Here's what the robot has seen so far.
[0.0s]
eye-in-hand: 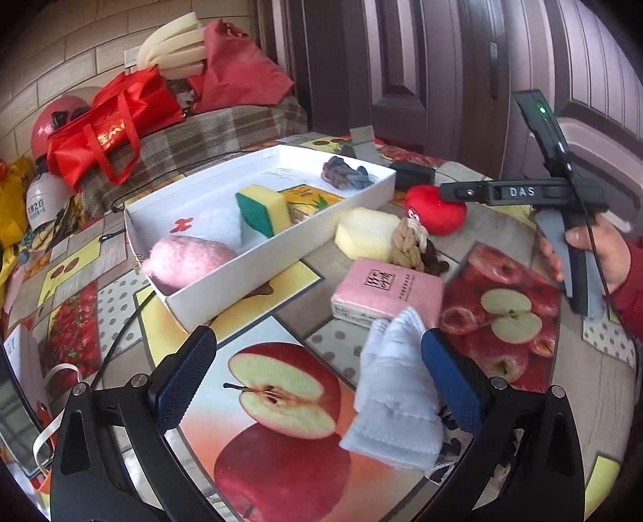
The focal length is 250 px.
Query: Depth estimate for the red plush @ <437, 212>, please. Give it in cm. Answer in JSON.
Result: {"estimate_cm": 22.0}
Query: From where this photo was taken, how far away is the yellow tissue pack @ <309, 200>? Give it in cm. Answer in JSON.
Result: {"estimate_cm": 25.0}
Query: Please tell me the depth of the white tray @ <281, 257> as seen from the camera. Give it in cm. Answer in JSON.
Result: {"estimate_cm": 20.1}
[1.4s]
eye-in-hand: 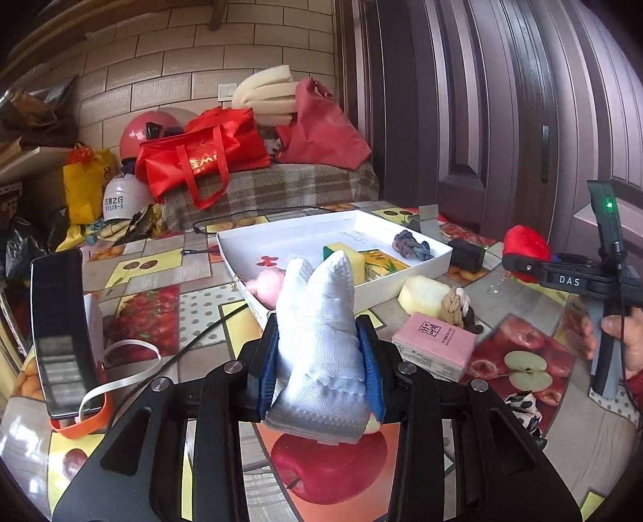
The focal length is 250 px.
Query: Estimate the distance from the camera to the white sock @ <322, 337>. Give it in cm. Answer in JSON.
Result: {"estimate_cm": 8.8}
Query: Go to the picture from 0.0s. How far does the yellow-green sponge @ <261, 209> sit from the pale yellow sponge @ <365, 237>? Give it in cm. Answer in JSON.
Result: {"estimate_cm": 10.2}
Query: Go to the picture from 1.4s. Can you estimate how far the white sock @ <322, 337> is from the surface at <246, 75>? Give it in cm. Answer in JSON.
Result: {"estimate_cm": 114.8}
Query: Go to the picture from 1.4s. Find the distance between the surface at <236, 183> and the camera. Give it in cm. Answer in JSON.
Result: {"estimate_cm": 68.2}
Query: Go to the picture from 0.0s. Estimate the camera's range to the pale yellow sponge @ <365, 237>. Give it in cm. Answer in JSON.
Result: {"estimate_cm": 21.3}
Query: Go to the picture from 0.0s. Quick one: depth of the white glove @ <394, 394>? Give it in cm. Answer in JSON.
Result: {"estimate_cm": 9.8}
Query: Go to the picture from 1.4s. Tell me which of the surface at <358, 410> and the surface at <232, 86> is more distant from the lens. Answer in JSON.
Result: {"estimate": "surface at <232, 86>"}
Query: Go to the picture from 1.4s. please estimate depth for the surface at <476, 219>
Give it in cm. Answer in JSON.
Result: {"estimate_cm": 71.7}
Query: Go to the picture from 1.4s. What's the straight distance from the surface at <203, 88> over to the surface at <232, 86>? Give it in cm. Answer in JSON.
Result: {"estimate_cm": 12.7}
